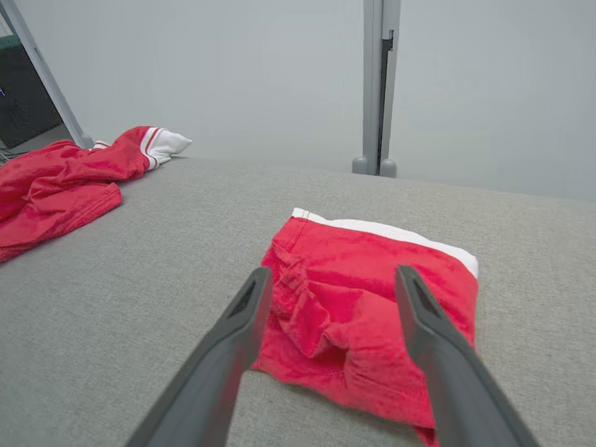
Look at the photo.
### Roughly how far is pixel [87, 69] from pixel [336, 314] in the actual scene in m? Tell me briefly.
Between pixel [87, 69] and pixel [336, 314], the distance is 1.133 m.

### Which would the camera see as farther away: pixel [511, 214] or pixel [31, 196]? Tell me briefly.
Comparing pixel [511, 214] with pixel [31, 196], the object at greater depth is pixel [31, 196].

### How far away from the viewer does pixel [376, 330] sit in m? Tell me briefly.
Along the camera's viewing axis, pixel [376, 330] is 0.155 m out.

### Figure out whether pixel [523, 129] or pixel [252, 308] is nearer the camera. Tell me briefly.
Of pixel [252, 308] and pixel [523, 129], the camera is closer to pixel [252, 308].

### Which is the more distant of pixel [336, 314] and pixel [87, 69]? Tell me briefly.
Of pixel [336, 314] and pixel [87, 69], the more distant from the viewpoint is pixel [87, 69].

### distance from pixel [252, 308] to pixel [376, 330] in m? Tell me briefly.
The distance separating pixel [252, 308] and pixel [376, 330] is roughly 0.093 m.

